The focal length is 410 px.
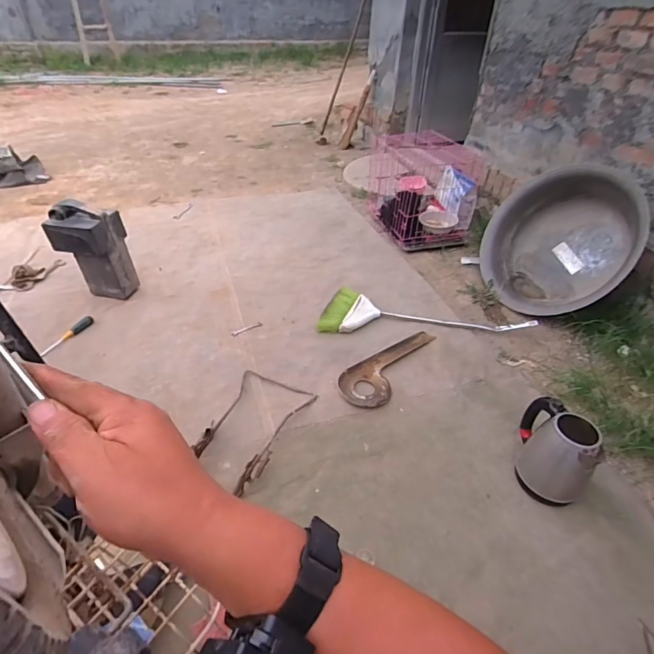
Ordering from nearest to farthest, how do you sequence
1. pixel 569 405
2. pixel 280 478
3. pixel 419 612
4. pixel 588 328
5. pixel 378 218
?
pixel 419 612 < pixel 280 478 < pixel 569 405 < pixel 588 328 < pixel 378 218

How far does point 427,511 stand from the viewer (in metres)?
0.959

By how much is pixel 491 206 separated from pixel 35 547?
2351mm

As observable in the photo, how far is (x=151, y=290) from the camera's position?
1677 millimetres

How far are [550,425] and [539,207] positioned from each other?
1181 mm

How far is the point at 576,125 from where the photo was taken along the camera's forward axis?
1708 mm

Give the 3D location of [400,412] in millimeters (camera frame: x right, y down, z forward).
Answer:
(217, 253, 1207)

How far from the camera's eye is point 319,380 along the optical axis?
4.365 ft

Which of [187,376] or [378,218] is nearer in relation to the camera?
[187,376]

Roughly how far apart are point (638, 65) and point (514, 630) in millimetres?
1826

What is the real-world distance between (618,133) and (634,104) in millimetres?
101

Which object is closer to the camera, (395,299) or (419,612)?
(419,612)

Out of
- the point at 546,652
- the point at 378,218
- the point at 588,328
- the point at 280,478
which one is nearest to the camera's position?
the point at 546,652

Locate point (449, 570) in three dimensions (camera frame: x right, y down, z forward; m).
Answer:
(0.257, 0.512, 0.858)

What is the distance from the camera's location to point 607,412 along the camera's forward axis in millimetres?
1145

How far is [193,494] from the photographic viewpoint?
23.0cm

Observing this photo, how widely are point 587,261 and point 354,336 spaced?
100.5 cm

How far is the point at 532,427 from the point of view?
103.6 centimetres

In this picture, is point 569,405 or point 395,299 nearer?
point 569,405

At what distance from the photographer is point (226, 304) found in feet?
5.261

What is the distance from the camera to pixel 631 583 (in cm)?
85.6

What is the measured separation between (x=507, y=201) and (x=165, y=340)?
5.029 feet

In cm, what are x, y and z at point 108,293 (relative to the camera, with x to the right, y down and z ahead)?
(-86.1, -13.0, 160.6)
